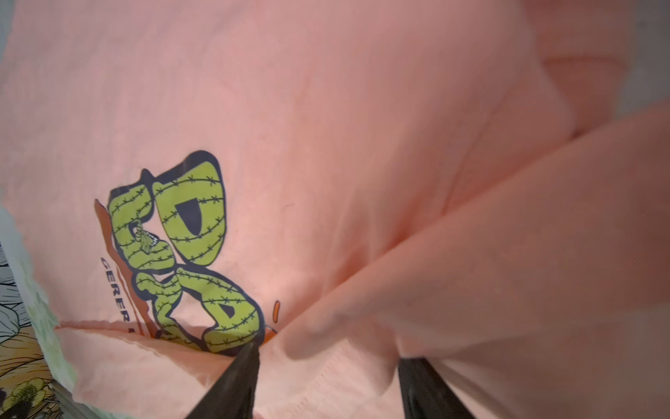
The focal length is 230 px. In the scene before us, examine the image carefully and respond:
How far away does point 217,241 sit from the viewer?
150 millimetres

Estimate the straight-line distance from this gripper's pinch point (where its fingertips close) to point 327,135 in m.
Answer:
0.085

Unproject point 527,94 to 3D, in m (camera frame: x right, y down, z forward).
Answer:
(0.060, -0.036, 0.071)

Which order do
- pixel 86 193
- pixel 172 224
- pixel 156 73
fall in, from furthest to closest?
pixel 86 193, pixel 172 224, pixel 156 73

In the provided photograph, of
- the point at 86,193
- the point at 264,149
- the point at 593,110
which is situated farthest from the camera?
the point at 86,193

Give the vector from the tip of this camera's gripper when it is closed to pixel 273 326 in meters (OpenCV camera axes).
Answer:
(-0.033, 0.010, 0.051)

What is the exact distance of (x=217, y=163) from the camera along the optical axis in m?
0.135

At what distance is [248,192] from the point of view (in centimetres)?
12.9

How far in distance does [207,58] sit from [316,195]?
8.8 cm

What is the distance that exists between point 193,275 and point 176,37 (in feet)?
0.454

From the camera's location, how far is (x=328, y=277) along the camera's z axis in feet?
0.389

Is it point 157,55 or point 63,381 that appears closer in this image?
point 157,55

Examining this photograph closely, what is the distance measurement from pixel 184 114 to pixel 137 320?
0.204 metres

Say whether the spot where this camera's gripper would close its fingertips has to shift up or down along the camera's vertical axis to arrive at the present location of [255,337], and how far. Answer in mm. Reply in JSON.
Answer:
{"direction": "down", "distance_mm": 22}

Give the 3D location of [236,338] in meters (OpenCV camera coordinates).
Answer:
(-0.065, 0.077, 0.165)

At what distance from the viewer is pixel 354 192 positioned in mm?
102

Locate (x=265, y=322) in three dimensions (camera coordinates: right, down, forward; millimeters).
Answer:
(-40, 59, 148)

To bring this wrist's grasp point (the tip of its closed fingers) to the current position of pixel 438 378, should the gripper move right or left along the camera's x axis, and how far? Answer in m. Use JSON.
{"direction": "right", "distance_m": 0.034}

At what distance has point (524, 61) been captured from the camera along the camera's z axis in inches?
2.73

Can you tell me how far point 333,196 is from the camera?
10.7 centimetres

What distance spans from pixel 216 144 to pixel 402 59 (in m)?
0.103

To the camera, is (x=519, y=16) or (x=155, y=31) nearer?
(x=519, y=16)

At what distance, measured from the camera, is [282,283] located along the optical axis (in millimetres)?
134

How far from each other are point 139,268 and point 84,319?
0.194 m

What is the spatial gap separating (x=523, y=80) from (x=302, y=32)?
81mm

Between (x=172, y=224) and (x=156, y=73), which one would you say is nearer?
(x=156, y=73)

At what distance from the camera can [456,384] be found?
3.72 inches
